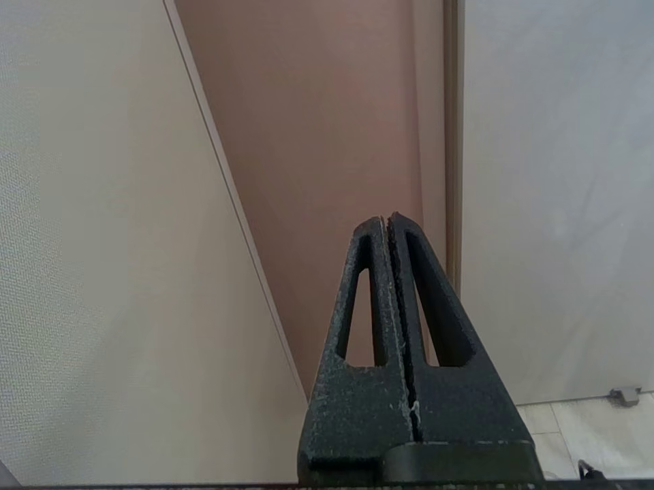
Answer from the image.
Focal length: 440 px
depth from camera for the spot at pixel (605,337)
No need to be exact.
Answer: The spot at pixel (605,337) sits about 71 centimeters away.
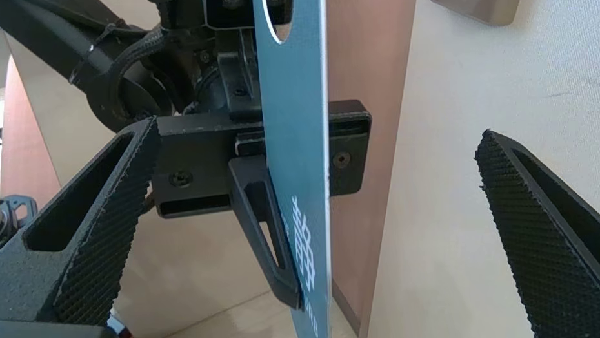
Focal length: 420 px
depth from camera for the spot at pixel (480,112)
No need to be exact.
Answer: The spot at pixel (480,112) sits about 37 centimeters away.
